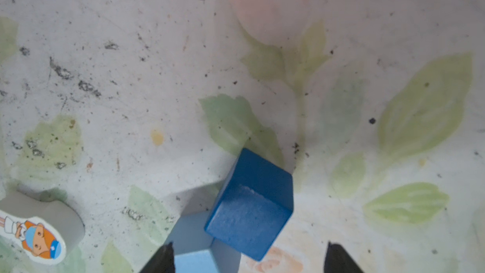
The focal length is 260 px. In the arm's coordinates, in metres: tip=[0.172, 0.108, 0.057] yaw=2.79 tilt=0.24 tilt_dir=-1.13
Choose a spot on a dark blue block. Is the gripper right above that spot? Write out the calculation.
Dark blue block: pixel (253, 208)
Where the gripper would land: (255, 219)
Error right in the picture: about 0.000 m
Error up in the picture: about 0.004 m
Picture right, in the arm's axes = (cos(yaw), sin(yaw)) = (cos(2.79), sin(2.79)) = (-0.939, 0.344)
Picture up, in the arm's axes = (-sin(yaw), cos(yaw)) = (-0.344, -0.939)
Move = error right * picture right + error up * picture up = 0.000 * (-0.939, 0.344) + 0.004 * (-0.344, -0.939) = (-0.001, -0.004) m
New position = tip + move = (0.172, 0.108) + (-0.001, -0.004) = (0.171, 0.104) m
Distance to move = sqrt((-0.001)^2 + (-0.004)^2) = 0.004 m
Lined up (within 0.02 m)? 0.004 < 0.02, so yes
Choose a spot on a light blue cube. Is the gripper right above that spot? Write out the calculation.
Light blue cube: pixel (206, 263)
Where the gripper would land: (255, 219)
Error right in the picture: about -0.023 m
Error up in the picture: about -0.025 m
Picture right, in the arm's axes = (cos(yaw), sin(yaw)) = (cos(2.79), sin(2.79)) = (-0.939, 0.344)
Picture up, in the arm's axes = (-sin(yaw), cos(yaw)) = (-0.344, -0.939)
Move = error right * picture right + error up * picture up = -0.023 * (-0.939, 0.344) + (-0.025) * (-0.344, -0.939) = (0.030, 0.016) m
New position = tip + move = (0.172, 0.108) + (0.030, 0.016) = (0.202, 0.124) m
Distance to move = sqrt(0.030^2 + 0.016^2) = 0.034 m
Lined up (within 0.02 m)? 0.034 >= 0.02, so no
